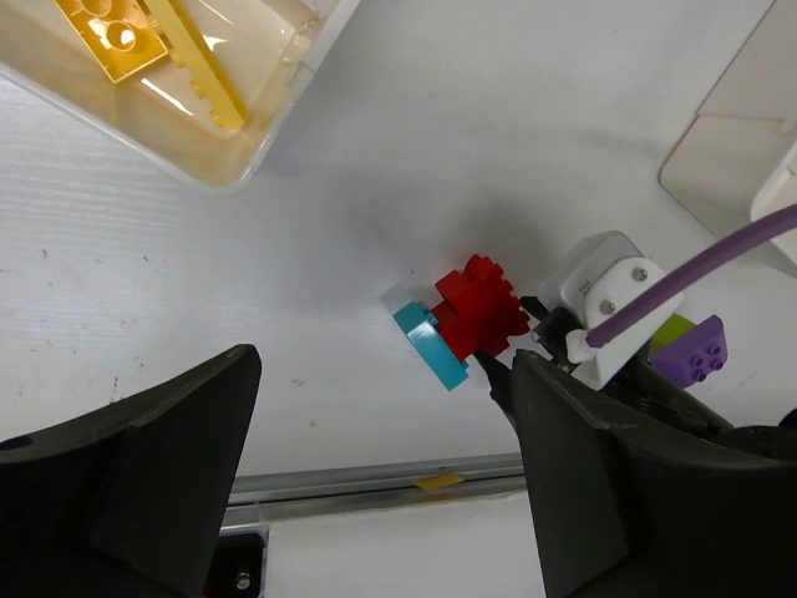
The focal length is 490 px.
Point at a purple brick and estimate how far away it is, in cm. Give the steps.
Location: (693, 355)
Endpoints: (682, 336), (707, 375)
Apparent size = √((707 − 682)² + (375 − 336)²) = 46 px
Physical size ≈ 3.6 cm
Depth = focal length × physical size / apparent size = 490 × 3.6 / 46 = 38.3 cm
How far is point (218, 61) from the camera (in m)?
0.262
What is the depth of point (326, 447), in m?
0.389
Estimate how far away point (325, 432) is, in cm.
38.3
